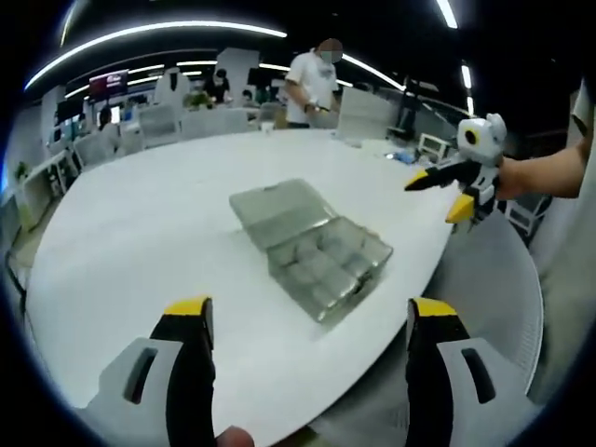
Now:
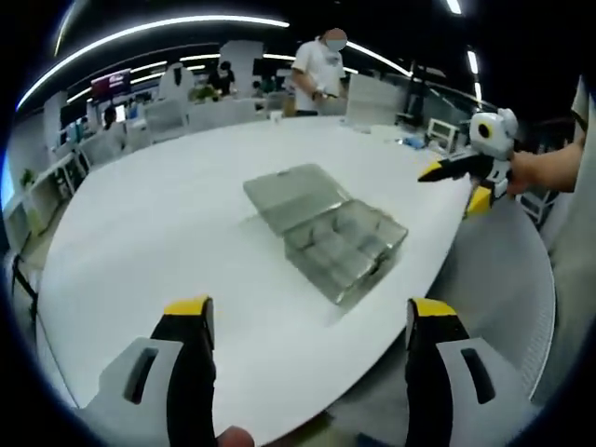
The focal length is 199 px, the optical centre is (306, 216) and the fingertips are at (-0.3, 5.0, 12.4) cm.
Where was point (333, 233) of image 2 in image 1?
[318, 250]
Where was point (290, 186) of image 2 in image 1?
[275, 202]
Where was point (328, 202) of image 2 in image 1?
[314, 219]
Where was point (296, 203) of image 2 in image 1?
[281, 219]
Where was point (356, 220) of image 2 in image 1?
[341, 237]
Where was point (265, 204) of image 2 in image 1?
[251, 219]
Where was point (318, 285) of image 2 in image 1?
[301, 303]
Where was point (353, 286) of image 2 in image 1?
[337, 304]
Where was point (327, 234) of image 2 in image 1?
[311, 251]
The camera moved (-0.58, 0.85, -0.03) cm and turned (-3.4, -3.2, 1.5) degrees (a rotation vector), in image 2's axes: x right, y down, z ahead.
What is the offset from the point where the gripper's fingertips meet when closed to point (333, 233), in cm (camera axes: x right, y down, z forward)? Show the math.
Match in image 1: (318, 250)
Lens distortion: small
Corrected for the turn = (318, 250) rotated by (3.4, 3.2, -1.5) degrees = (330, 238)
Parallax in y = 238 - 233 = 5 px, too small to triangulate
Depth by eye: about 33.4 cm
Right of the camera = (x - centre x) * depth / focal length = (333 - 306) * 33.4 / 199 = 4.5 cm
Down from the camera = (y - centre y) * depth / focal length = (233 - 216) * 33.4 / 199 = 2.9 cm
From the fingertips = (right, down, depth) - fingertips = (4.5, 2.9, 33.4) - (-0.3, 5.0, 12.4) = (4.8, -2.1, 21.0) cm
Between the fingers? no
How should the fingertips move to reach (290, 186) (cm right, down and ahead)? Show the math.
Match in image 1: (275, 202)
Lens distortion: small
Corrected for the turn = (275, 202) rotated by (3.4, 3.2, -1.5) degrees = (286, 191)
Parallax in y = 191 - 186 = 5 px, too small to triangulate
Depth by eye: about 35.5 cm
Right of the camera: about -3.0 cm
Down from the camera: about -5.4 cm
From the fingertips = (right, down, depth) - fingertips = (-3.0, -5.4, 35.5) - (-0.3, 5.0, 12.4) = (-2.7, -10.4, 23.1) cm
Between the fingers? no
